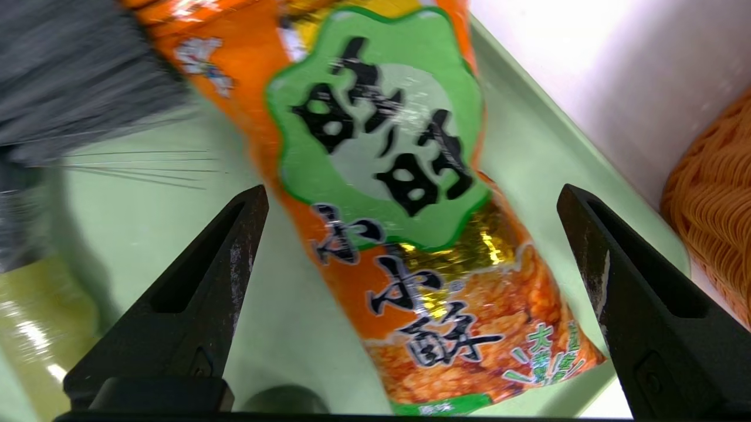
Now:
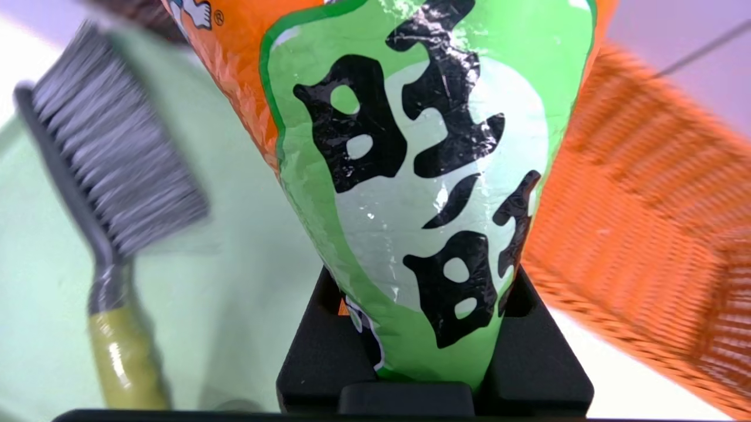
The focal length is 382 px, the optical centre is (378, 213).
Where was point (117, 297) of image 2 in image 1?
[22, 244]
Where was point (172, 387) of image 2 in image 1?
hidden
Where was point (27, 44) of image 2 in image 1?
out of view
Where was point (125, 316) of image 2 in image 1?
[49, 273]
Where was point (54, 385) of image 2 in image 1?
out of view
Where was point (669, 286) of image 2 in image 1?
out of view
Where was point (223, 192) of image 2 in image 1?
hidden
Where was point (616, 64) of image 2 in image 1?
out of view
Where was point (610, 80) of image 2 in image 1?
out of view
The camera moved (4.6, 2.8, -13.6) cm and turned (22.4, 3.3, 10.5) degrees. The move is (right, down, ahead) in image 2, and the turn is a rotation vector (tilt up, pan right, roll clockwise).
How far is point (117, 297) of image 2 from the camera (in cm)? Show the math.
In image 1: (22, 244)
Lens distortion: small
Without the rotation = (22, 244) rotated by (-22.4, -3.3, -10.5) degrees = (-57, 503)
Disparity in y = 503 − 297 = 206 px
Pixels from centre = 503 − 213 = 290 px
Depth = (focal length × move down − pixels from centre × move ahead) / disparity = (382 × 2.8 − 290 × (-13.6)) / 206 = (1069.6 − (-3944)) / 206 = 5013.6 / 206 = 24.3 cm
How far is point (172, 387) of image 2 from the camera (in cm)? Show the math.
In image 1: hidden, so can't triangulate
Depth ≈ 26.0 cm
